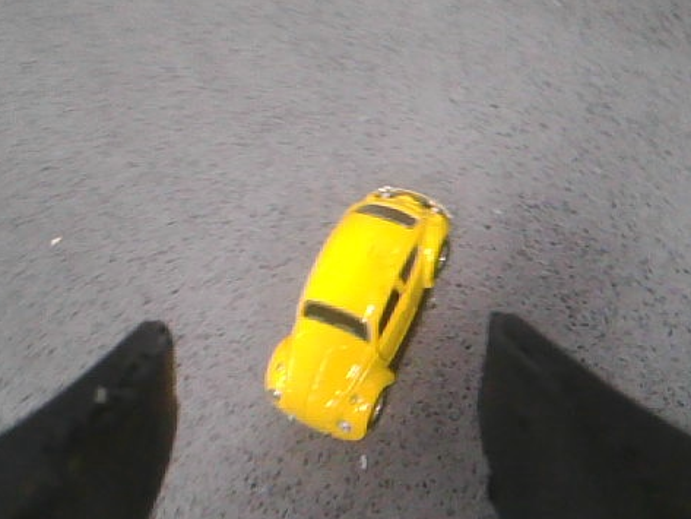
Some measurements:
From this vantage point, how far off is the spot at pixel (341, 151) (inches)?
14.2in.
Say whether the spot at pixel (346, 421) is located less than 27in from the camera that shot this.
Yes.
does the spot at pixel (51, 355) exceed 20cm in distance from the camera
Yes.
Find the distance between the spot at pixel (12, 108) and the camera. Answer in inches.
16.7in.
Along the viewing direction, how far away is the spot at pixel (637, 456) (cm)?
7.4cm.
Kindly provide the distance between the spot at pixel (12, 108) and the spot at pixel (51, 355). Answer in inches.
6.7in.
